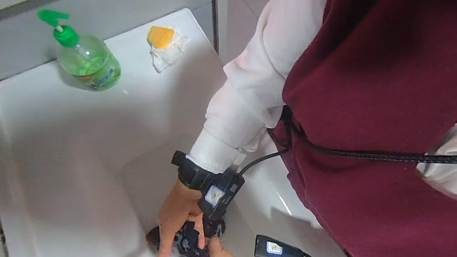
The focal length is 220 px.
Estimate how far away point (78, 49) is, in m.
0.36
